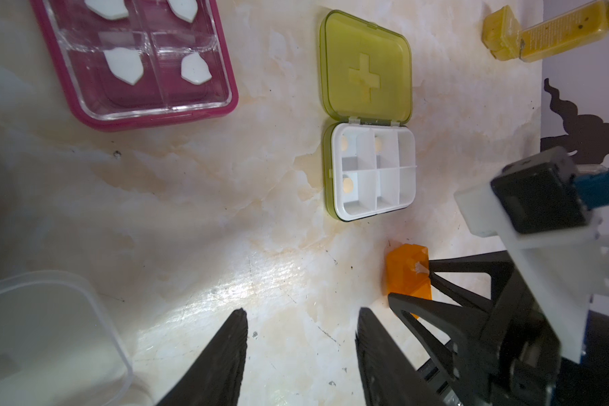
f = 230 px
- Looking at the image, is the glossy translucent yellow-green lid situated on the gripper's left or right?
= right
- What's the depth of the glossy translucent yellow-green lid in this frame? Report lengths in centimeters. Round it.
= 18
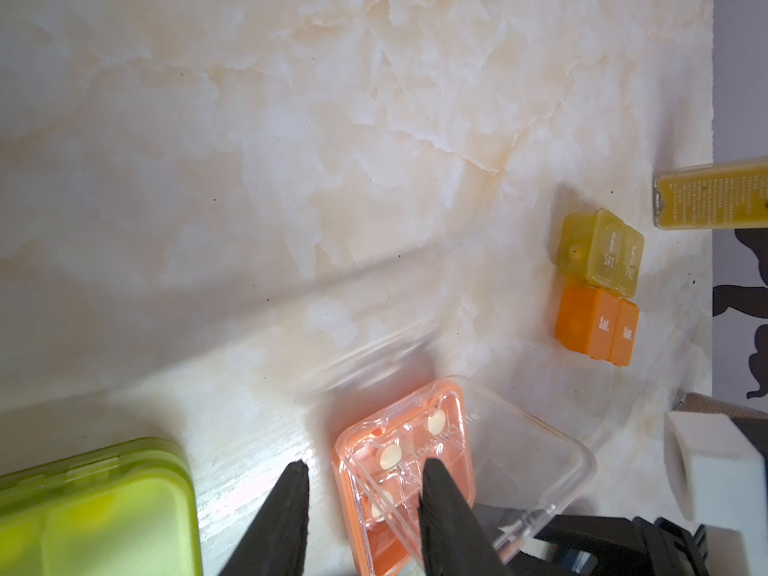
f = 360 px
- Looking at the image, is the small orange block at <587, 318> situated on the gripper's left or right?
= right
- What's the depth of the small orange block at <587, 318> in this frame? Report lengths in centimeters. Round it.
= 23
